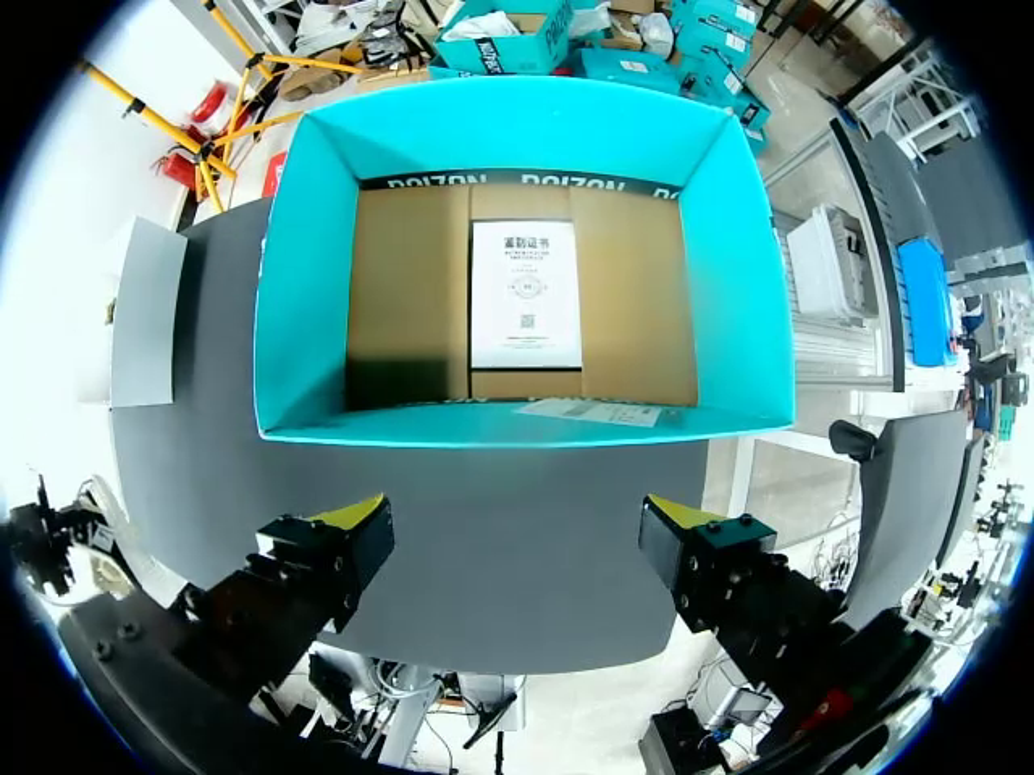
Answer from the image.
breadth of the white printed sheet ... 11.2 cm.
